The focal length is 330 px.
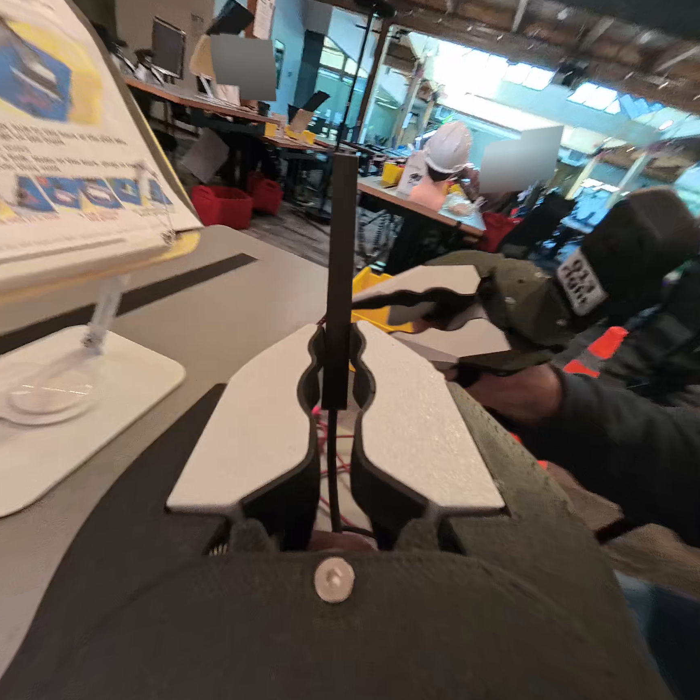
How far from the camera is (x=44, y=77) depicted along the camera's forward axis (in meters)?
0.263

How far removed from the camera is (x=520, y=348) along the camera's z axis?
222 mm

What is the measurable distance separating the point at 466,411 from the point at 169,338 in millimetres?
473

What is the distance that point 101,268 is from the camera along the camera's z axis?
0.261 meters

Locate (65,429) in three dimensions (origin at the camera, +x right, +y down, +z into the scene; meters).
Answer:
(-0.277, 0.077, 0.305)

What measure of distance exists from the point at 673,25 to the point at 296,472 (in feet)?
15.666

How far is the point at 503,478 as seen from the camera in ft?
0.226

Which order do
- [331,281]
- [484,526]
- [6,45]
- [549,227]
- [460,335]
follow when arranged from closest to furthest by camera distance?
[484,526]
[331,281]
[460,335]
[6,45]
[549,227]

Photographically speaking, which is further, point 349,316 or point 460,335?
point 460,335

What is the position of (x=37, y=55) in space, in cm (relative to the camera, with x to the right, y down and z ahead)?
(-26.1, -24.5, 26.3)

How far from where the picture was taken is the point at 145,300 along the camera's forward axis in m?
0.510

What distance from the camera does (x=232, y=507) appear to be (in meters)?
0.062

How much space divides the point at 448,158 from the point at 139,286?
151.6 cm

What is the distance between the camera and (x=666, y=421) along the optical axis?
0.328 metres

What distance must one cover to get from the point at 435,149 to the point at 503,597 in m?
1.832

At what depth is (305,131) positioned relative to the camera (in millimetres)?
3616

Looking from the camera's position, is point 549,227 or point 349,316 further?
point 549,227

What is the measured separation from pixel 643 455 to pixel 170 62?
12.408ft

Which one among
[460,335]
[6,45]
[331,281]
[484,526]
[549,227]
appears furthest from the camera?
[549,227]

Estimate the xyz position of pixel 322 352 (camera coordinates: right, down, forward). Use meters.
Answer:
(-0.011, 0.001, 0.122)

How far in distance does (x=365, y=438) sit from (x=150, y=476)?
0.047 m

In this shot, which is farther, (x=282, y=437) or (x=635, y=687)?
(x=282, y=437)

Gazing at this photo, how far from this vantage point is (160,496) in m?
0.063
